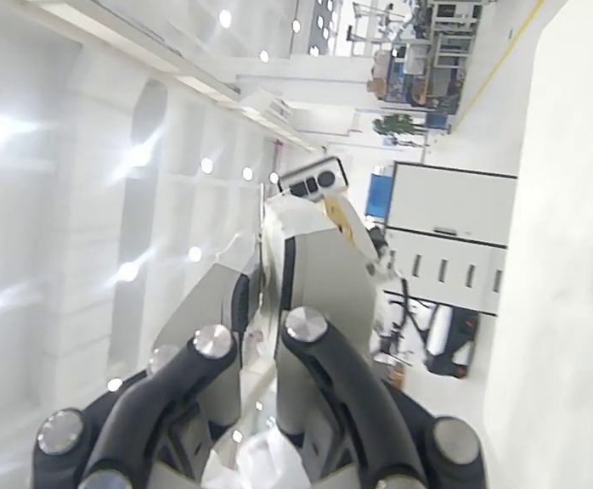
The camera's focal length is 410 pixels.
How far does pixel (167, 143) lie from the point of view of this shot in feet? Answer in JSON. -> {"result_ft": 15.9}
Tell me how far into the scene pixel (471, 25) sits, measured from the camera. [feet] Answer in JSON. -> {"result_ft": 17.9}
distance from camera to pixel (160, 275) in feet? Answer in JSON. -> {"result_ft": 16.5}
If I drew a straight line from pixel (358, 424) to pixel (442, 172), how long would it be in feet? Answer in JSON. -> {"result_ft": 8.2}
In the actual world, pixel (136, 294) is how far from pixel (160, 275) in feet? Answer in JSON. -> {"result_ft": 1.4}
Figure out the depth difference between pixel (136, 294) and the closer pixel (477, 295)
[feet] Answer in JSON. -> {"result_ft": 7.6}
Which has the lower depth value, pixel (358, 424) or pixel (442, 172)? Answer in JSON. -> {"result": "pixel (358, 424)"}
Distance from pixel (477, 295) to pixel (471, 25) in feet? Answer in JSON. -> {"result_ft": 14.9}
